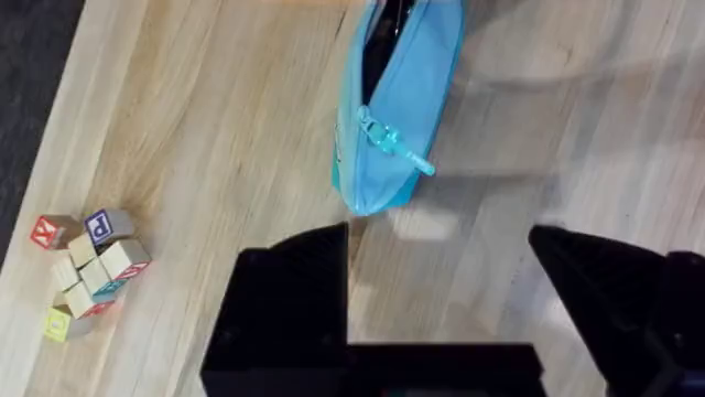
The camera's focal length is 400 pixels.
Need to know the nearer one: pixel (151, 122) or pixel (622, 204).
Looks like pixel (622, 204).
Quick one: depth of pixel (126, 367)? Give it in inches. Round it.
About 17 inches.
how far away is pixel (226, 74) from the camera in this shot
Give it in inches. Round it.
17 inches from the camera.
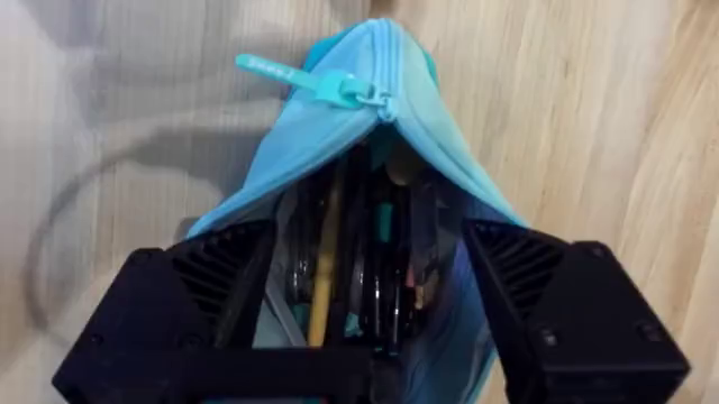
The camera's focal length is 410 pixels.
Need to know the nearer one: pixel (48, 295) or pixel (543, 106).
Looks like pixel (48, 295).
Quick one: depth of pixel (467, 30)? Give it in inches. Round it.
About 10 inches.
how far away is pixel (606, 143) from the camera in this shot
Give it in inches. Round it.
12 inches from the camera.
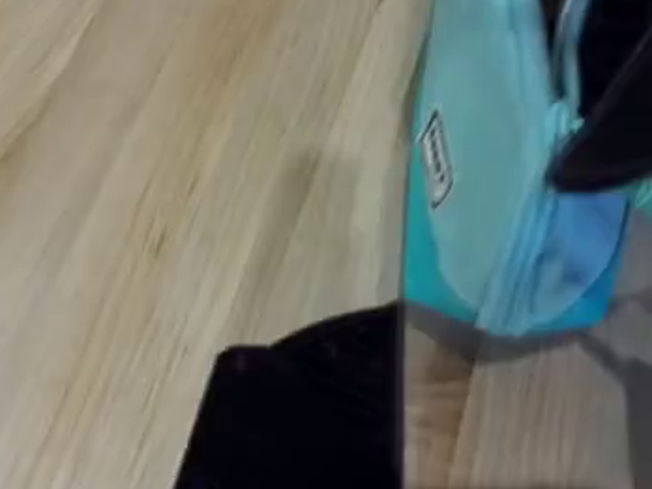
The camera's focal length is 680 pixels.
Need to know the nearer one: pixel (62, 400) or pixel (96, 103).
Looks like pixel (62, 400).
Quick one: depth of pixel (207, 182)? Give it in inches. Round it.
About 13 inches.
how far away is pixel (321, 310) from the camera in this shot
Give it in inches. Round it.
11 inches from the camera.
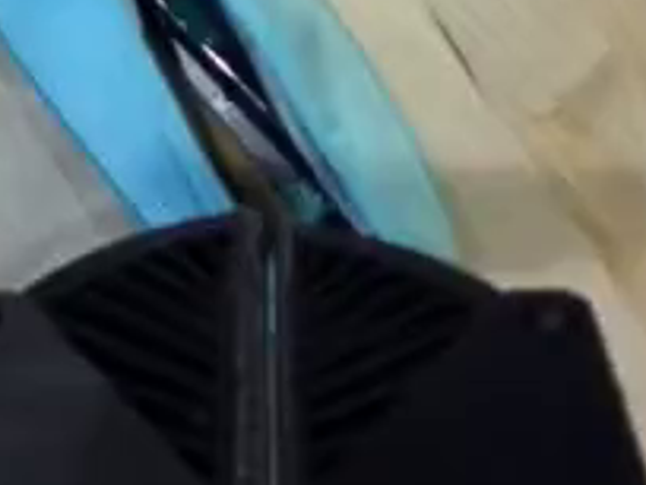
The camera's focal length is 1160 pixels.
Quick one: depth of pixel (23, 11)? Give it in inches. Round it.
About 13 inches.
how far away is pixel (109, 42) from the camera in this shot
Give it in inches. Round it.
13 inches from the camera.
